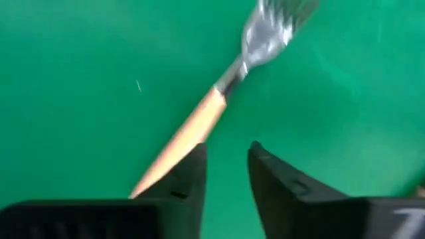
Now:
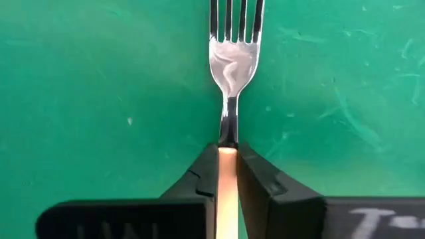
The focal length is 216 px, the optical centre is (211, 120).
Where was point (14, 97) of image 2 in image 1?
[43, 71]
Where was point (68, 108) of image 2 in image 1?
[87, 75]
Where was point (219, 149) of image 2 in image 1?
[210, 92]
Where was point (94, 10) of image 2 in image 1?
out of view
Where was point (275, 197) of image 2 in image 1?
on the gripper
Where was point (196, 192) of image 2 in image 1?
on the gripper
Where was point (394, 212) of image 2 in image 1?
on the gripper
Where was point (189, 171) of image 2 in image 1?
on the gripper
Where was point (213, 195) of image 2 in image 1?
on the gripper
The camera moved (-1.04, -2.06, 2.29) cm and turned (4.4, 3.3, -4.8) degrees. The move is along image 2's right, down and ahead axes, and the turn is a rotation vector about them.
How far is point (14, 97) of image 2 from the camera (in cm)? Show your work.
Same point in image 1: (43, 71)
Lens distortion: small
Corrected for the turn = (43, 71) rotated by (-4.4, -3.3, 4.8) degrees = (30, 72)
Parallax in y = 72 - 97 = -25 px
Pixels from centre = 72 - 120 = -48 px
Depth = (focal length * move down - pixels from centre * move ahead) / parallax = (216 * (-2.06) - (-48) * 2.29) / (-25) = (-444.96 - (-109.92)) / (-25) = -335.04 / (-25) = 13.4 cm
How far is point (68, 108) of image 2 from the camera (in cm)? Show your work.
Same point in image 1: (87, 75)
Lens distortion: small
Corrected for the turn = (87, 75) rotated by (-4.4, -3.3, 4.8) degrees = (76, 80)
Parallax in y = 80 - 108 = -28 px
Pixels from centre = 80 - 120 = -40 px
Depth = (focal length * move down - pixels from centre * move ahead) / parallax = (216 * (-2.06) - (-40) * 2.29) / (-28) = (-444.96 - (-91.6)) / (-28) = -353.36 / (-28) = 12.6 cm
